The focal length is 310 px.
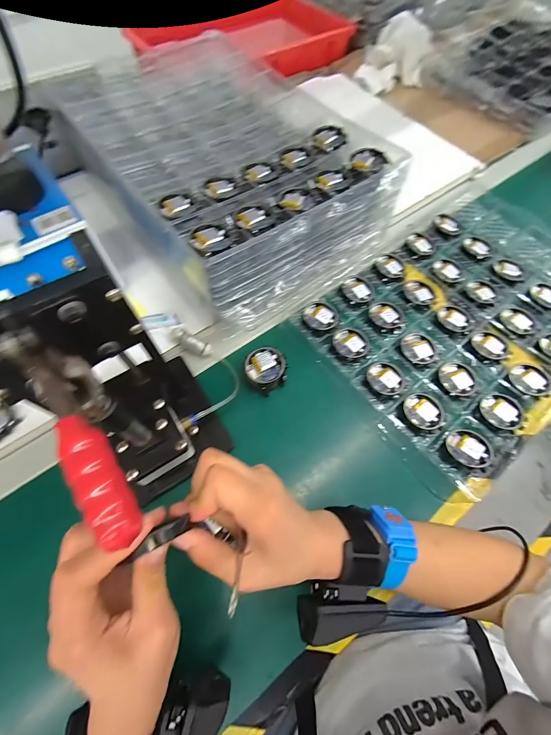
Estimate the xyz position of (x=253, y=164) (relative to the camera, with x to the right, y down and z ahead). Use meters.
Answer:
(-0.028, -0.261, 0.399)

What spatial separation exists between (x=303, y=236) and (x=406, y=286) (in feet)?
0.608

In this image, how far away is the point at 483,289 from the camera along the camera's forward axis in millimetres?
448

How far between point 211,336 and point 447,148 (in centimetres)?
58.1

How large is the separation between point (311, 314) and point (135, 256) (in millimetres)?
265

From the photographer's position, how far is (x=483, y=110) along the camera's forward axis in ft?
2.119

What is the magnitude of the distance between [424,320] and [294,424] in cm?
22.6

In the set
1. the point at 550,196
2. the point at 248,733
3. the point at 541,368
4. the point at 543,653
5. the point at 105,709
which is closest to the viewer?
the point at 105,709

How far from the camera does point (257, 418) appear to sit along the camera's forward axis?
393 millimetres

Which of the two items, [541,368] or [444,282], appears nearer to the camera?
[541,368]

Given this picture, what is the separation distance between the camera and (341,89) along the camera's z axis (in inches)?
26.29

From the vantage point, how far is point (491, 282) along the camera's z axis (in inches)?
17.74

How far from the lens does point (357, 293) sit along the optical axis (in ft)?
1.418

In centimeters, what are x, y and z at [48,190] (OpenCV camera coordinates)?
(-26.0, -20.2, 35.4)

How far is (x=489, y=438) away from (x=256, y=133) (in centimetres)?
50.2

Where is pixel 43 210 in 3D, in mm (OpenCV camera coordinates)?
(-258, -175, 344)

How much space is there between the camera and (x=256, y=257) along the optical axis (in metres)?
0.325

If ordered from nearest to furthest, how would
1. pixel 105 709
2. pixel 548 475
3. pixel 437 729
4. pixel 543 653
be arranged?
pixel 105 709
pixel 543 653
pixel 437 729
pixel 548 475

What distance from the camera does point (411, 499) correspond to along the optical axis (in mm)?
341

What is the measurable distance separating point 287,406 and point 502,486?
105.6 centimetres

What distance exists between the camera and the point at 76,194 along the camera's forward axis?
49.1 centimetres

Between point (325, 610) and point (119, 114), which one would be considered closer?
point (325, 610)

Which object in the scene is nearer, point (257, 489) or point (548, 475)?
point (257, 489)
